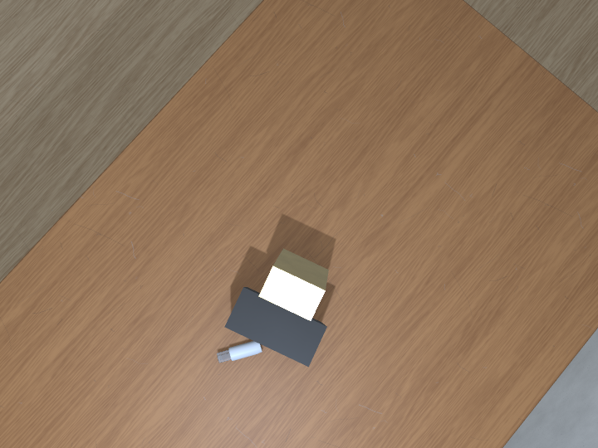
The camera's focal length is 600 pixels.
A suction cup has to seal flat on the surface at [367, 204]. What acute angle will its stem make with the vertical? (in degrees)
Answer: About 0°.
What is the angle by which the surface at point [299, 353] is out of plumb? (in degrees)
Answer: About 90°.
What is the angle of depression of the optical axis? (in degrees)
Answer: About 84°.
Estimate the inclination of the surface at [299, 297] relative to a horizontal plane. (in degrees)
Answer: About 16°.
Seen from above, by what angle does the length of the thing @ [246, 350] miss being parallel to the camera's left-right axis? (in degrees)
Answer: About 15°.
